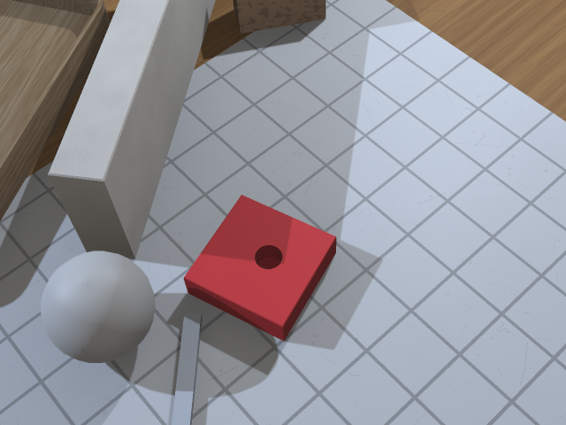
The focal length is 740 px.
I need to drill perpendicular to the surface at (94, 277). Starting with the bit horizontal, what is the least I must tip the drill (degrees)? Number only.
81

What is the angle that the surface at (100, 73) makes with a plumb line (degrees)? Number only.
90

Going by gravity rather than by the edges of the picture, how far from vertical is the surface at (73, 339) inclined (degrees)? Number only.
28

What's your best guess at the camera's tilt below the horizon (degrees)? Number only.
57

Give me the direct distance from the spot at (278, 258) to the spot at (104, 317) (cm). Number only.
11

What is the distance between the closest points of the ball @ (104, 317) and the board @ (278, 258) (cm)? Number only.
2

